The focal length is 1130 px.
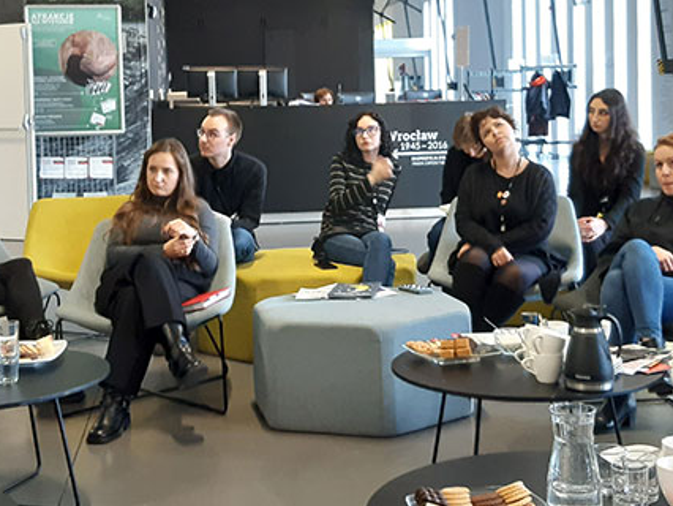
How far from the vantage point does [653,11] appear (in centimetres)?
1440

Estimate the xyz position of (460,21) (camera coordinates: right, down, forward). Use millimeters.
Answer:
(2861, -5334, 25732)

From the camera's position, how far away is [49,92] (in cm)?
950

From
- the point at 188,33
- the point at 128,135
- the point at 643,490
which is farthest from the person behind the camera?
the point at 188,33

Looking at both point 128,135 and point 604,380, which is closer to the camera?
point 604,380

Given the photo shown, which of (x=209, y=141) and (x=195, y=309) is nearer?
(x=195, y=309)

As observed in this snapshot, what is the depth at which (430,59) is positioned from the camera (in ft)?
94.7

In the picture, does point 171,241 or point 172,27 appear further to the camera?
point 172,27

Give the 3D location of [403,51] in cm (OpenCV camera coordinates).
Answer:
(99, -296, 1641)

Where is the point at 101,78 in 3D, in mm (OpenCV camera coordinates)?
(-2015, -1496, 9559)

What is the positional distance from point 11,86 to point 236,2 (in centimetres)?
734

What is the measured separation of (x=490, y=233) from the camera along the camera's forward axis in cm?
528

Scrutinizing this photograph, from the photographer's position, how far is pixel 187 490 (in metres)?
3.90

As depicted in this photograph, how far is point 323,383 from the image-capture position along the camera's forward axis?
4.45 meters

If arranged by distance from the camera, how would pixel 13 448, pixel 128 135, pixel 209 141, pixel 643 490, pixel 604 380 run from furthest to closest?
1. pixel 128 135
2. pixel 209 141
3. pixel 13 448
4. pixel 604 380
5. pixel 643 490

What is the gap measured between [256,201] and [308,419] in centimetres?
182

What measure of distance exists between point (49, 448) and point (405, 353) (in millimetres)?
1527

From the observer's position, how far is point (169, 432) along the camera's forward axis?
4587mm

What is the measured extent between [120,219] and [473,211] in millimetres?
1646

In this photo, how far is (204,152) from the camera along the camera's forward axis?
6.06 m

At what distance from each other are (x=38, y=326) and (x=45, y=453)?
0.72m

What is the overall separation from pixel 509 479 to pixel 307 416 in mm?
2061

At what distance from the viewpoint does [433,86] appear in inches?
1109
